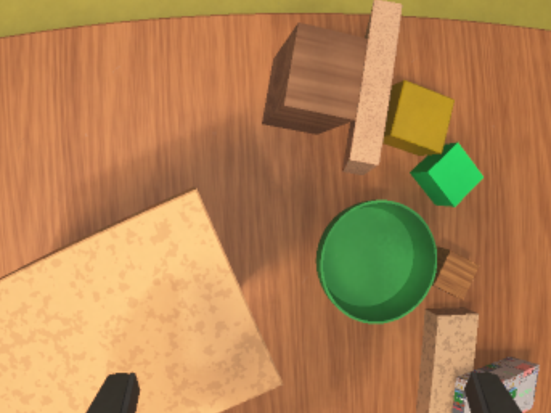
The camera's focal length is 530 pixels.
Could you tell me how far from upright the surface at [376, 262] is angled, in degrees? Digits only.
90
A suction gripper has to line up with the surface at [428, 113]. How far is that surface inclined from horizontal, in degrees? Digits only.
0
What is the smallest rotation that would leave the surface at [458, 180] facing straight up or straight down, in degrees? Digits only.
0
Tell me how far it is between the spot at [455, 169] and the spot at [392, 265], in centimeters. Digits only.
9
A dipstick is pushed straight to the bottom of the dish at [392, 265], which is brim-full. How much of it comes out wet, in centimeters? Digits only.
3
